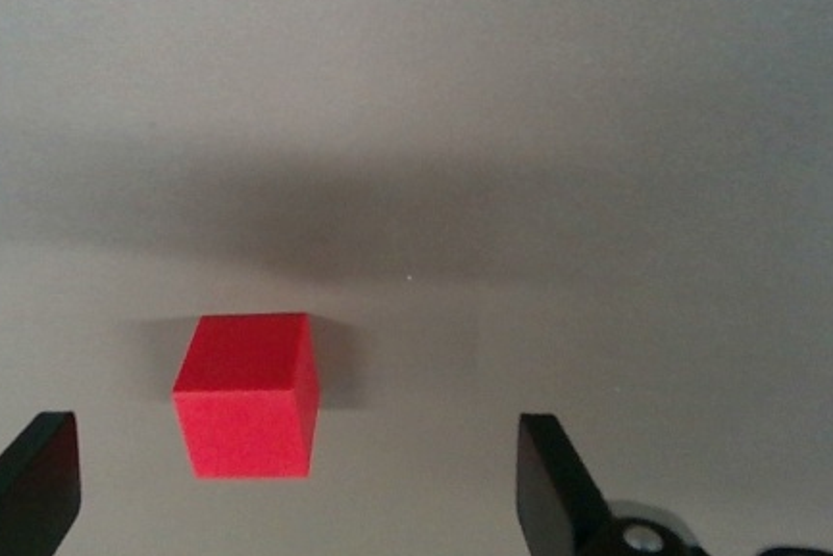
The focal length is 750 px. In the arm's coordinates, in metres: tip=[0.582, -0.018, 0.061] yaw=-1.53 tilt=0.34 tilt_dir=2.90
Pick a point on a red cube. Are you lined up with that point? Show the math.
Red cube: pixel (249, 381)
Spot straight below the gripper: (332, 300)
Offset right in the picture ≈ -0.020 m
Offset up in the picture ≈ -0.009 m
Picture right, in the arm's axes = (cos(yaw), sin(yaw)) = (cos(-1.53), sin(-1.53)) = (0.041, -0.999)
Picture up, in the arm's axes = (-sin(yaw), cos(yaw)) = (0.999, 0.041)
Move = offset right · picture right + offset up · picture up = -0.020 · (0.041, -0.999) + (-0.009) · (0.999, 0.041) = (-0.010, 0.020) m
New position = tip + move = (0.582, -0.018) + (-0.010, 0.020) = (0.572, 0.002) m
Length of the move = √((-0.010)² + 0.020²) = 0.022 m
Lined up (within 0.02 m)? 0.022 ≥ 0.02, so no
